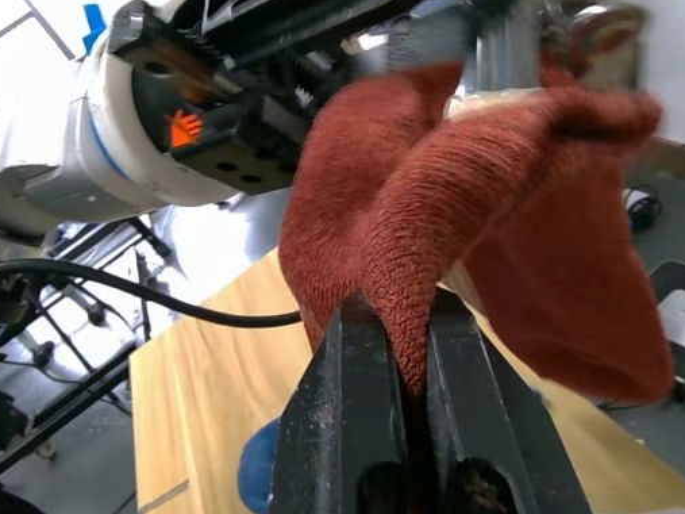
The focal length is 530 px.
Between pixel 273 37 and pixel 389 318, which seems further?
pixel 273 37

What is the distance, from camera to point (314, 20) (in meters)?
0.112

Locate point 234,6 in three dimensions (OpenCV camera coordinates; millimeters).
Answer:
(-24, -57, 117)

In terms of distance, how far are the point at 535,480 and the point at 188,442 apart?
45.3 centimetres

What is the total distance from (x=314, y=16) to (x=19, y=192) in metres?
0.145

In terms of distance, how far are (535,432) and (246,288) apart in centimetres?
55.0

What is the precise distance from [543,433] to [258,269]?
55.9 centimetres

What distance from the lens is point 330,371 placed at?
0.224 feet

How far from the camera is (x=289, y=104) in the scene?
5.74 inches

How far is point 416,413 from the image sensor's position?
0.071 m

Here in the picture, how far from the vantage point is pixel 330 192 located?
10.9 cm

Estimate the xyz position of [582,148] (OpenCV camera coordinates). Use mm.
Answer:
(41, -19, 89)

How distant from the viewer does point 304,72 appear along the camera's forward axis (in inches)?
5.63

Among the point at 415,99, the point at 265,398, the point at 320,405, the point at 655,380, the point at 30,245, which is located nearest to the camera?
the point at 320,405

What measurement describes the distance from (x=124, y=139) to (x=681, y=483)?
28.7cm

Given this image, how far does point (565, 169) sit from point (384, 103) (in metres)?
0.041

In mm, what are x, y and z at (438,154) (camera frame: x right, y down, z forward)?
(15, -17, 85)

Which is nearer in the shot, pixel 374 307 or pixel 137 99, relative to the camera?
pixel 374 307

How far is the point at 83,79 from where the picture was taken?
0.175 metres

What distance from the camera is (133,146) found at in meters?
0.167

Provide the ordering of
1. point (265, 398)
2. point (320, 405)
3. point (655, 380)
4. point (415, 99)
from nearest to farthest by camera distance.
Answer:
1. point (320, 405)
2. point (415, 99)
3. point (655, 380)
4. point (265, 398)

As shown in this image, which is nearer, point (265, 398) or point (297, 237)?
point (297, 237)

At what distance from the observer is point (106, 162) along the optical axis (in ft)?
0.573
